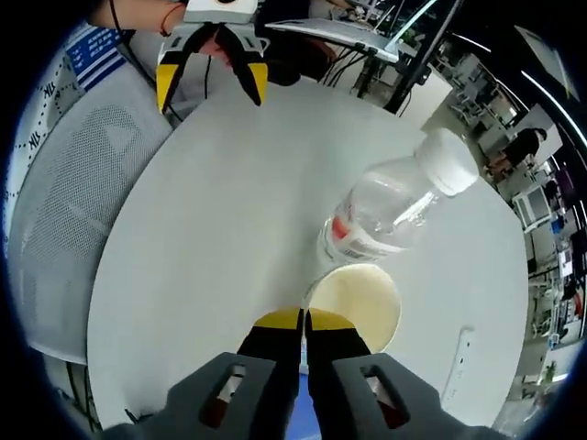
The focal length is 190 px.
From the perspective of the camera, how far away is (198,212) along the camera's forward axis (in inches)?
8.20

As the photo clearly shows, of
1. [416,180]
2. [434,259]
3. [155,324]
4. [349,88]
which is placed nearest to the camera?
[416,180]

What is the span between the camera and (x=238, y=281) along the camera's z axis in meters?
0.190

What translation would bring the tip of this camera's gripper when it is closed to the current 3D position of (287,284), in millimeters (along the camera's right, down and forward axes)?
(-27, 11, 72)

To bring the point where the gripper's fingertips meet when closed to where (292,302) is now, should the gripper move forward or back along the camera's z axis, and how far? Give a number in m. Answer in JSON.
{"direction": "forward", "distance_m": 0.065}

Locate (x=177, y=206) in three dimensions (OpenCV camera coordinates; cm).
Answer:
(-15.6, -2.0, 20.5)

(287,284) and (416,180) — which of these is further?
(287,284)

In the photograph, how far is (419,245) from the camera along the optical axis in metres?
0.252

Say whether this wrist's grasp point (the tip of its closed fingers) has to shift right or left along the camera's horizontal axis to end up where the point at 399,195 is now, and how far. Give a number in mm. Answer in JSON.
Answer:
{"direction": "right", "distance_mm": 40}

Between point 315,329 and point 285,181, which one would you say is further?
point 285,181

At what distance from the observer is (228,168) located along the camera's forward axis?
0.780 ft

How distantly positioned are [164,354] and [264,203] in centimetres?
22.3

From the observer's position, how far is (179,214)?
0.201 m

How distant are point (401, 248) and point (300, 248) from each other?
0.122 metres

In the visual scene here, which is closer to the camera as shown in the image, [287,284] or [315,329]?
[315,329]

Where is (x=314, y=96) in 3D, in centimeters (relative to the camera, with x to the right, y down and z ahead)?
(2.4, -26.2, 34.0)

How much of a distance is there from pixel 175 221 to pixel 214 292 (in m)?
0.098

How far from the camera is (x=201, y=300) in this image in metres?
0.173

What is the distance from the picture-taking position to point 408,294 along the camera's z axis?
0.220 metres

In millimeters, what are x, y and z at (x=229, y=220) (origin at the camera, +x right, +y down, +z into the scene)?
(-84, -3, 213)

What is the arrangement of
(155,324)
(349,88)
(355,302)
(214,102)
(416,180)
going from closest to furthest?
(416,180)
(355,302)
(155,324)
(214,102)
(349,88)

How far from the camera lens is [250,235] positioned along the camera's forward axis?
8.32 inches

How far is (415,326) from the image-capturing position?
0.669 ft

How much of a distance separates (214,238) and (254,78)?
17.3cm

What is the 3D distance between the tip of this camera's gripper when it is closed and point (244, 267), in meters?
0.101

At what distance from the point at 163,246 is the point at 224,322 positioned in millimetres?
112

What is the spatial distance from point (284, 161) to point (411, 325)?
11.28 inches
